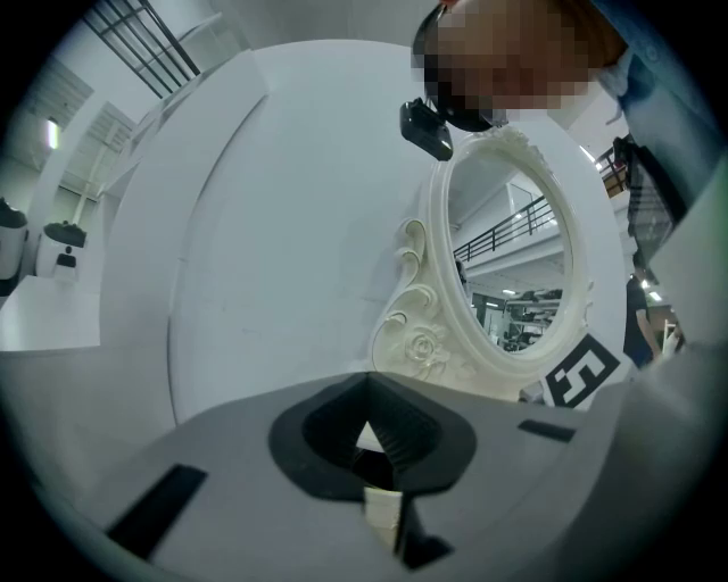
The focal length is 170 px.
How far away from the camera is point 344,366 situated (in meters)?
0.344

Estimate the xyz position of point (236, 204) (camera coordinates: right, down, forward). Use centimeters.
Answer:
(-38.1, -25.0, 40.4)

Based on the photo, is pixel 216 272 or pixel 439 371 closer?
pixel 439 371

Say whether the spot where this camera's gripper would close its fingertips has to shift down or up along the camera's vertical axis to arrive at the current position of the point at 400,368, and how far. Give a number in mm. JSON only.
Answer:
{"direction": "down", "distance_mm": 89}

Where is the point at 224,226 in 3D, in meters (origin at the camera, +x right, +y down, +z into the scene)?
(-0.407, -0.179, 0.398)

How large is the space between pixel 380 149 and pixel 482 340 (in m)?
0.513

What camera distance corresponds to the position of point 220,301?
37.6 cm

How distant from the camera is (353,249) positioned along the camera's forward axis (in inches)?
14.45

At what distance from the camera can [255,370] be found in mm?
354

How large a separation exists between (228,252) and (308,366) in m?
0.369

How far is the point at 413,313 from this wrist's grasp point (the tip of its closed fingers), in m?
0.204

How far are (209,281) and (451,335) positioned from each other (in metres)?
0.612

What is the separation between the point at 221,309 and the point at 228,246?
0.175 metres

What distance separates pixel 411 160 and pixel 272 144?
0.445 metres

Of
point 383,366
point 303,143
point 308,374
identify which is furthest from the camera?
point 303,143

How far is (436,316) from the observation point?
0.293m

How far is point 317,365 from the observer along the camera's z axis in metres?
0.348

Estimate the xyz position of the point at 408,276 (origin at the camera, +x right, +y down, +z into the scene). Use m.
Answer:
(0.079, -0.021, 0.304)

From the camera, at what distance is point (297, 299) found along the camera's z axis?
0.365m

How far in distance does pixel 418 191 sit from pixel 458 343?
0.346 m

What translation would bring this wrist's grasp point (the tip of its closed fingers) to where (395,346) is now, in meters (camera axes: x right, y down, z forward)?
(0.045, 0.048, 0.178)

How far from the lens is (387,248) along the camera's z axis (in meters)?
0.363

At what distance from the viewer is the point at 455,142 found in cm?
32.1

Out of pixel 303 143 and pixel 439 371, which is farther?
pixel 303 143

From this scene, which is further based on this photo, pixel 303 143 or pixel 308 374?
pixel 303 143

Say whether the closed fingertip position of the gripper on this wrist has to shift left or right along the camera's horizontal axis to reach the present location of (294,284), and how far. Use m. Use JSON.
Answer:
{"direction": "left", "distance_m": 0.168}

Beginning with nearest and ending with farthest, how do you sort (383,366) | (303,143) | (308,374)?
(383,366) < (308,374) < (303,143)
